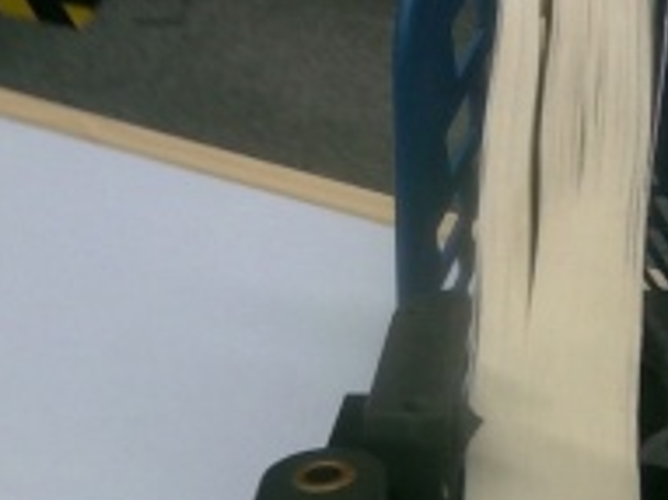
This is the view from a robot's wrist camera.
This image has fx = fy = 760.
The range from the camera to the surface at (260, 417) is 0.364 m.
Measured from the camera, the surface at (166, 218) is 0.430 m away.
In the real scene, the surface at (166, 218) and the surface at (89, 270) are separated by 0.047 m, point to point.
